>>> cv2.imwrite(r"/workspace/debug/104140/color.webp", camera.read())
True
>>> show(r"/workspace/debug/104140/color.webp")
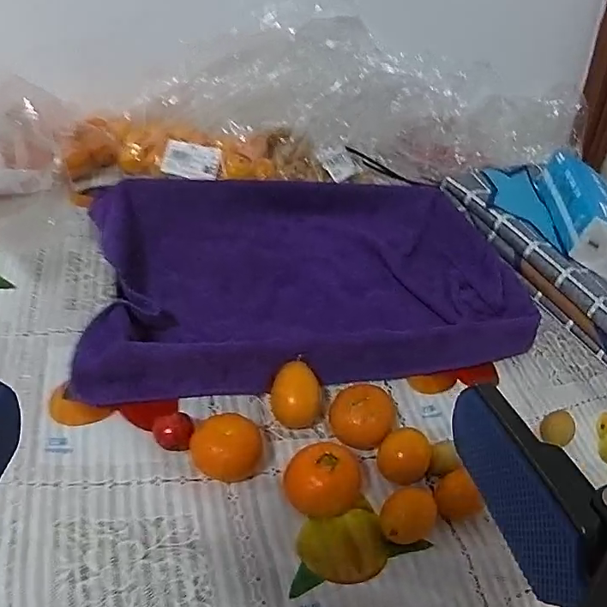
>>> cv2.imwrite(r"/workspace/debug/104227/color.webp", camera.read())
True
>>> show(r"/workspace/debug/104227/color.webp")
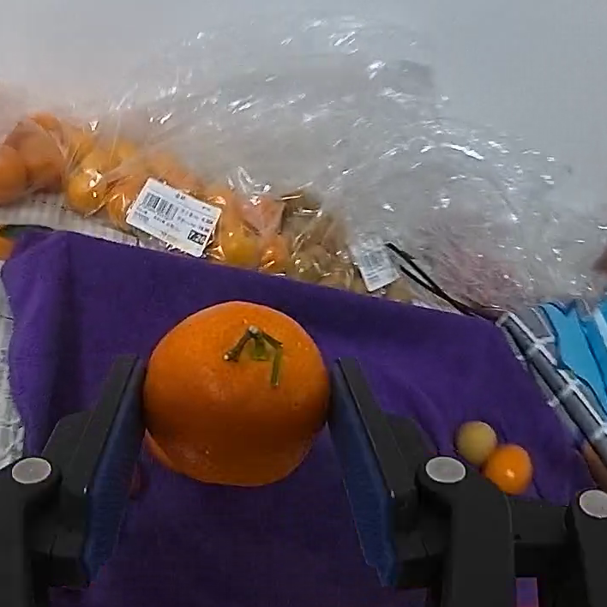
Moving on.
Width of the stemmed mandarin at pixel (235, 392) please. Roughly 4 cm.
